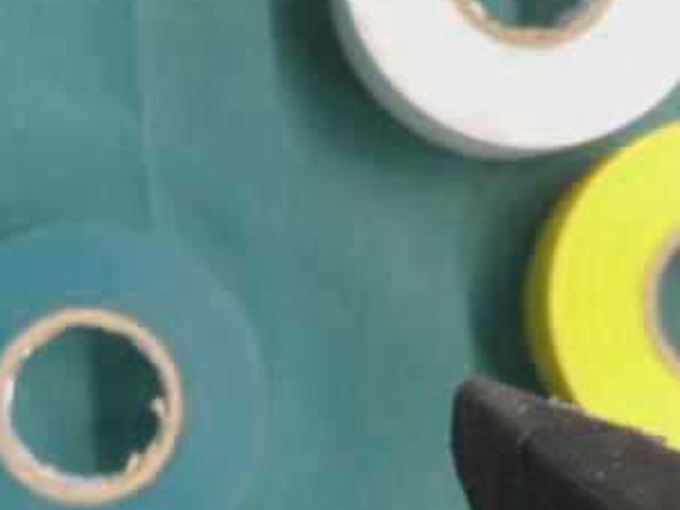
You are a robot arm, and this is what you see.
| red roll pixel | Red roll not visible |
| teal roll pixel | (86, 405) |
